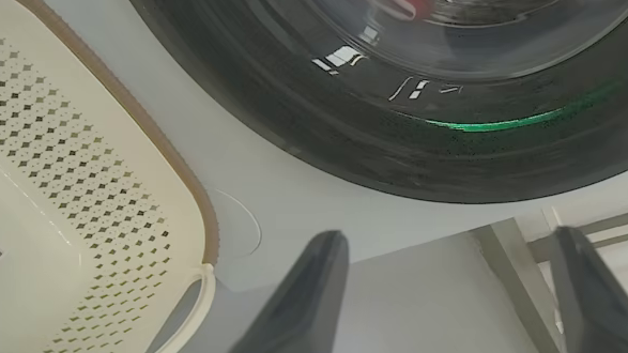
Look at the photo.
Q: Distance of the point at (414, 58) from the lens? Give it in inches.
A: 16.4 in
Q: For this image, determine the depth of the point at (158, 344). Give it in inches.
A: 18.7 in
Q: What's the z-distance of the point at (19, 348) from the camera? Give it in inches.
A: 19.4 in
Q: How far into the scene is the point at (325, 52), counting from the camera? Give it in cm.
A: 40.0 cm
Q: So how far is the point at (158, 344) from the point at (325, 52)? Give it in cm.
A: 27.7 cm
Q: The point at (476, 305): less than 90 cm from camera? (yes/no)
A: no
